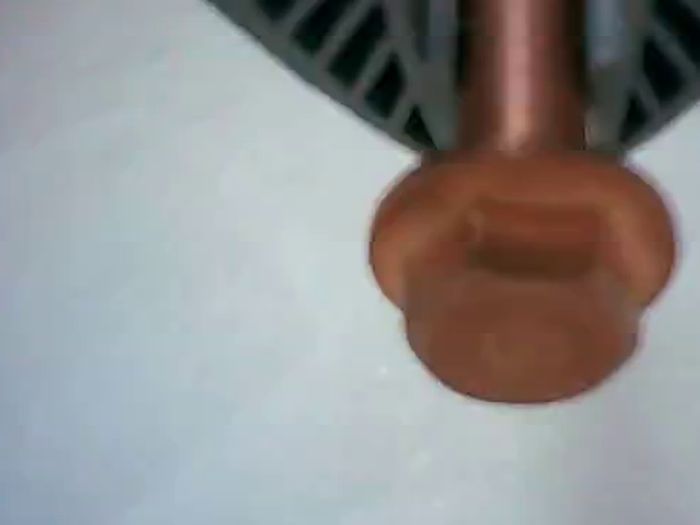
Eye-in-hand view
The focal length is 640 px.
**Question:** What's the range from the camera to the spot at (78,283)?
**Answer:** 205 mm

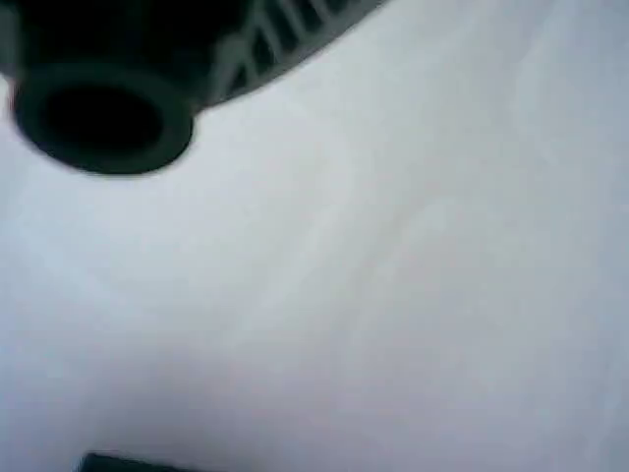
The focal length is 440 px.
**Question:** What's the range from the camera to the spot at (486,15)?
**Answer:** 190 mm

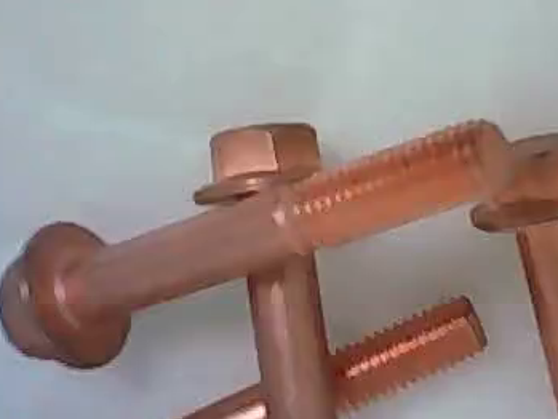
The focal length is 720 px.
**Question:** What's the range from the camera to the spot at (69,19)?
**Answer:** 231 mm

